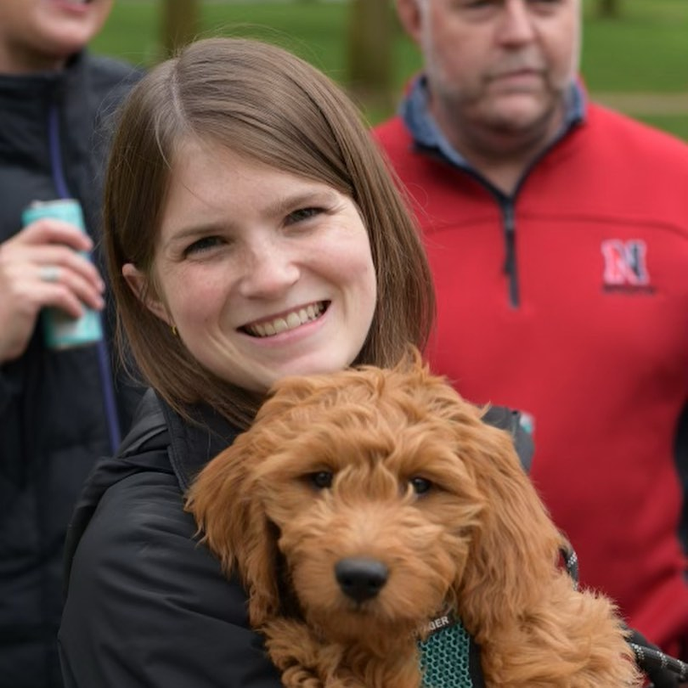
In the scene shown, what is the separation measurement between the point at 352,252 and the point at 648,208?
91.1 inches

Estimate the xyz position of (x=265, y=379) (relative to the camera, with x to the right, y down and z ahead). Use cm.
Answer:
(-16, 7, 284)

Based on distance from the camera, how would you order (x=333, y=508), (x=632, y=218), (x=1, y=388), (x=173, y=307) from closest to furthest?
(x=333, y=508) < (x=173, y=307) < (x=1, y=388) < (x=632, y=218)

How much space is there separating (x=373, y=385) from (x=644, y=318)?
8.14ft

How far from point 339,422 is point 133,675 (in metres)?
0.58

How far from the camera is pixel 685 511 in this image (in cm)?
481

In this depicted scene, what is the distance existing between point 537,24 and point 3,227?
2.11 m

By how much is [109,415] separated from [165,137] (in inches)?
64.4

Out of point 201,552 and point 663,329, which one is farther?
point 663,329

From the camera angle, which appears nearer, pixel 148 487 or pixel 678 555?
pixel 148 487

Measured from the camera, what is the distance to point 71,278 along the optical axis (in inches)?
163

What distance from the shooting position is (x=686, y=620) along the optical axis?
4629mm

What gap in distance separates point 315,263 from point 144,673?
0.88 meters

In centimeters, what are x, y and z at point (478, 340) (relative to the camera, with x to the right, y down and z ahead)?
(46, -1, 475)

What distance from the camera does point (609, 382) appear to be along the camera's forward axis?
4.72 m

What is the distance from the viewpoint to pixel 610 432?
15.4 feet

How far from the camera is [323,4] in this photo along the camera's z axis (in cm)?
4334

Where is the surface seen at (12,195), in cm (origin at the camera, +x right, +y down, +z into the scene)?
(-101, -45, 427)

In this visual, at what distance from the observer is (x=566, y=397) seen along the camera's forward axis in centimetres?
470

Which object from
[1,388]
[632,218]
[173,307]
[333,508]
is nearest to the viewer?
[333,508]

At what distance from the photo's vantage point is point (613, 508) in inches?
184

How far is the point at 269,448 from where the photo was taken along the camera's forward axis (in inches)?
96.8

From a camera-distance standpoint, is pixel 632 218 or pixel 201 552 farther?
pixel 632 218
